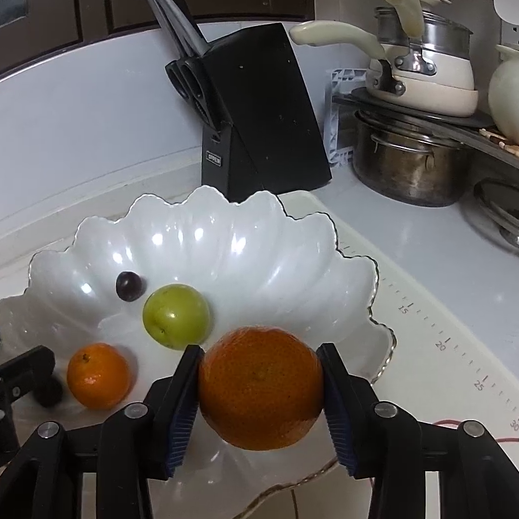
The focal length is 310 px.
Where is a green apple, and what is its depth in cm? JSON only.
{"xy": [175, 318], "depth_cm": 20.1}
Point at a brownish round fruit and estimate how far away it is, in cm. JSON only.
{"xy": [261, 383], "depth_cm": 8.9}
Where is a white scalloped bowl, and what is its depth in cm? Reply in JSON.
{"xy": [264, 266], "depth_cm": 26.9}
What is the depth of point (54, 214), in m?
0.354
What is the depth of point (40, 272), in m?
0.224
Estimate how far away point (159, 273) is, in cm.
28.2
